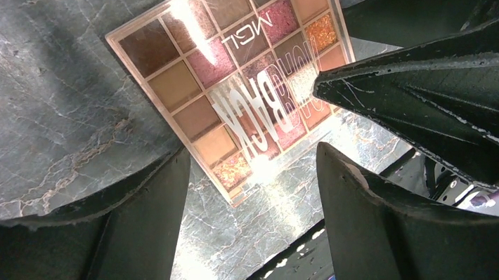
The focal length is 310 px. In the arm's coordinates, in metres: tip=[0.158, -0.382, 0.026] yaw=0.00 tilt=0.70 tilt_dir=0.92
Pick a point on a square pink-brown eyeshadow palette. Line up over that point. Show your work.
Square pink-brown eyeshadow palette: pixel (225, 52)
Where the gripper would land: (239, 139)
Error right in the image ≈ -0.007 m
Error up in the image ≈ 0.047 m
Image right, in the arm's axes = (cos(yaw), sin(yaw)) = (cos(0.00), sin(0.00)) = (1.000, 0.000)
Image up, in the arm's axes = (-sin(yaw), cos(yaw)) = (0.000, 1.000)
Move = error right × image right + error up × image up = -0.007 × (1.000, 0.000) + 0.047 × (0.000, 1.000) = (-0.007, 0.047) m
Goal = tip + move = (0.158, -0.382) + (-0.007, 0.047) = (0.151, -0.335) m
Length of the move = √((-0.007)² + 0.047²) = 0.048 m
Lined up already (within 0.02 m)? 0.048 ≥ 0.02, so no
